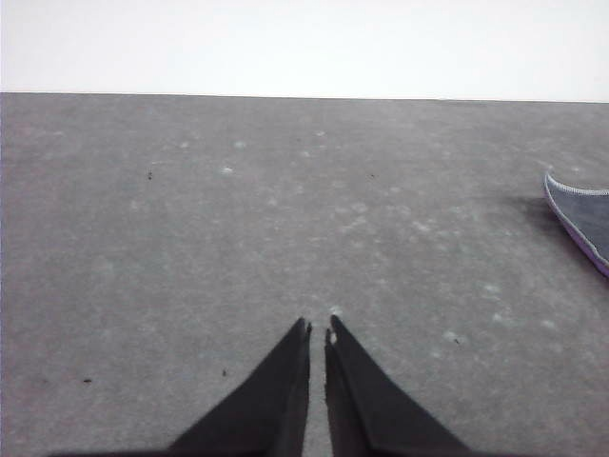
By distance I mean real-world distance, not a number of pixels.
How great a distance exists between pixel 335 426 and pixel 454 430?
16.1 centimetres

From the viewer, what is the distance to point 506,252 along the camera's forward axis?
37.7cm

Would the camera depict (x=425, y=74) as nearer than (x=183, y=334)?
No

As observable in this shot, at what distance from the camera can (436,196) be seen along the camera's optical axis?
0.456 m

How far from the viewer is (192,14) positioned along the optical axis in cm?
62.1

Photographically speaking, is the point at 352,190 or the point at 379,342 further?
the point at 352,190

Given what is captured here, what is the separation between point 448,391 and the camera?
0.825 ft

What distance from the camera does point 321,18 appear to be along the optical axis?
659 millimetres

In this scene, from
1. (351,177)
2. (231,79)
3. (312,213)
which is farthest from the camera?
(231,79)

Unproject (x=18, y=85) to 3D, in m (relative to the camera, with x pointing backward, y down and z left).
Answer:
(-0.624, -0.206, 0.430)

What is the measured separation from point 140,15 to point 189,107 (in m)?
0.137

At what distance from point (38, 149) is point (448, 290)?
44.9 cm

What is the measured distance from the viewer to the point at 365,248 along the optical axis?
367mm

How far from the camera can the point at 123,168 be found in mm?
452

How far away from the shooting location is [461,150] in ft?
1.881

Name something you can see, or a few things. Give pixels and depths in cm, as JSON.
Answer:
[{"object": "cloth", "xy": [585, 218], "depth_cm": 43.9}]

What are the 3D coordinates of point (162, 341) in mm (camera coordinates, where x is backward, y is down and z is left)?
(-265, 69, 94)

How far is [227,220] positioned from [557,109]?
0.679m
